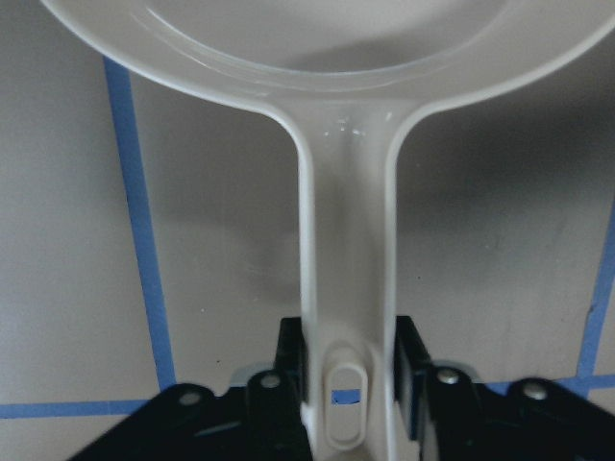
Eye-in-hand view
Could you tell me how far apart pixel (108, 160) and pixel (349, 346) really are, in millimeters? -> 140 mm.
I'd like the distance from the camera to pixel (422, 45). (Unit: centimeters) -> 18 cm.
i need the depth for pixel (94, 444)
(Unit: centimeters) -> 9 cm.
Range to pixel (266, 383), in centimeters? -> 11 cm.
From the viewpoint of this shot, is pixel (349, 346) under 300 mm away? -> Yep.
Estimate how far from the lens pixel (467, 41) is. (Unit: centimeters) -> 18 cm.
